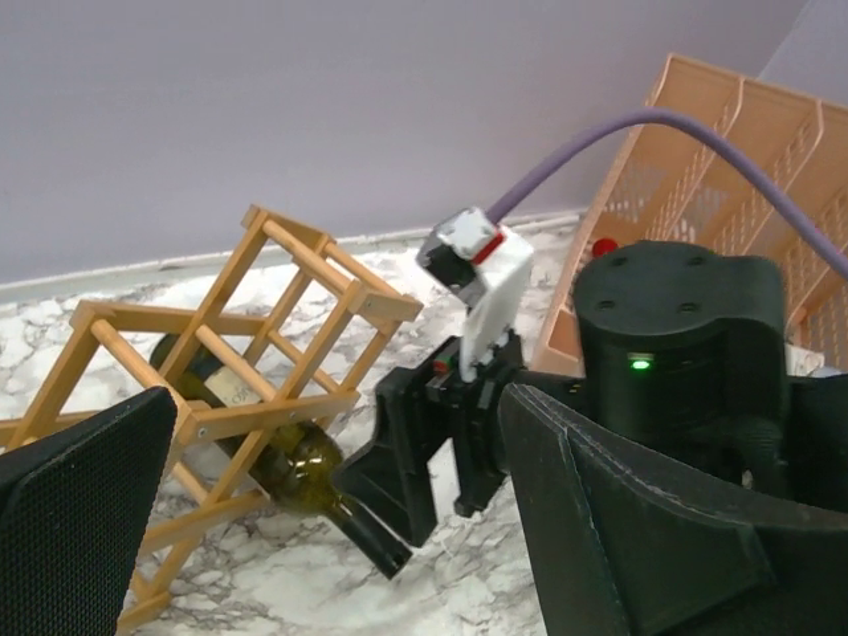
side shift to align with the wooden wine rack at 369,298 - 0.5 in right.
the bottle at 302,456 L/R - Left.
